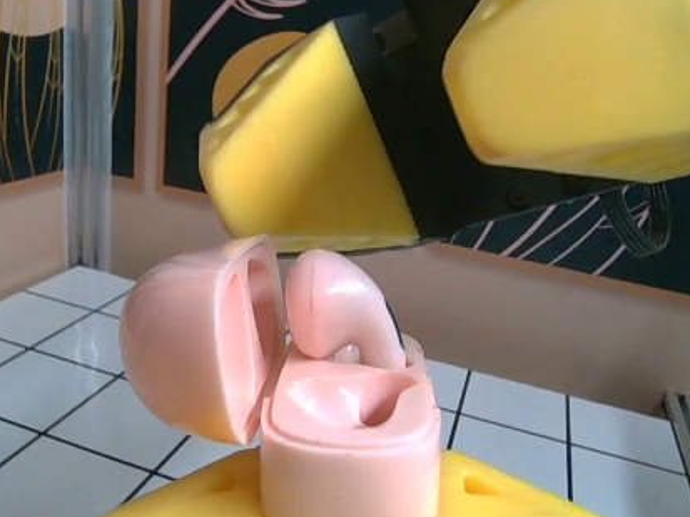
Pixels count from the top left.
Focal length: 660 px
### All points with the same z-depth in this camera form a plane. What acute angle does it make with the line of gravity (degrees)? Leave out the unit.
20

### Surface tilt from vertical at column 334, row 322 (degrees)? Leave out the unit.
18

